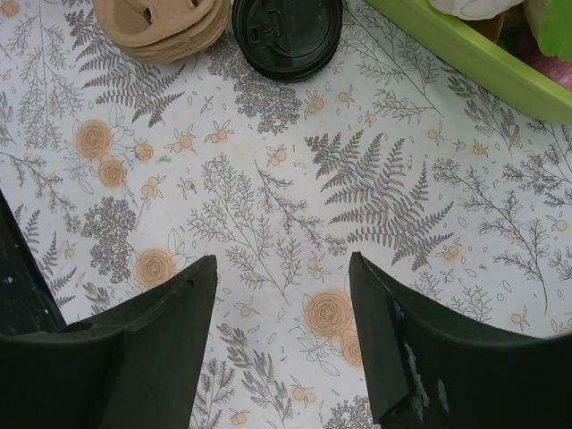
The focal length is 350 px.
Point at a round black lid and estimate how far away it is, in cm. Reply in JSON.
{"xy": [287, 37], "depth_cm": 30.1}
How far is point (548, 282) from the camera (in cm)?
30.1
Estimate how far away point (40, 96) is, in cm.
36.2
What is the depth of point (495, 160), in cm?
31.0
